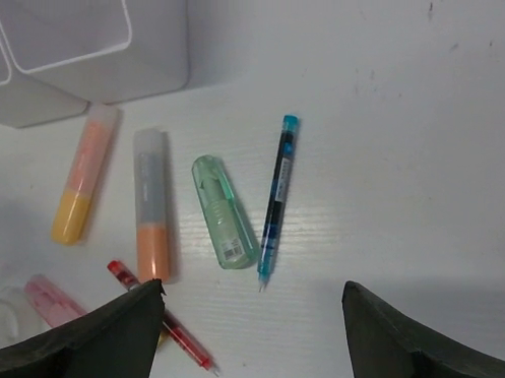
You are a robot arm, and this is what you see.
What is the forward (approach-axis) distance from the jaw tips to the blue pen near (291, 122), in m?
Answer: 0.155 m.
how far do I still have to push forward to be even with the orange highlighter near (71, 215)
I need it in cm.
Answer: 13.6 cm.
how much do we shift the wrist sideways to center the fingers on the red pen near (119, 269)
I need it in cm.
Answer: Left: 11.1 cm.
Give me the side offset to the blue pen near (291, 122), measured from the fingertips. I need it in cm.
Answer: Right: 2.1 cm.
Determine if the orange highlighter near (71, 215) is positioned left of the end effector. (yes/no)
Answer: Yes.
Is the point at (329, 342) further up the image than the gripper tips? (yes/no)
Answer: No.
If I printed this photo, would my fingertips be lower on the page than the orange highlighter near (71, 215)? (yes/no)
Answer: Yes.
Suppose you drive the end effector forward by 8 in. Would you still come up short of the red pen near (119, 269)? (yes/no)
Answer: No.
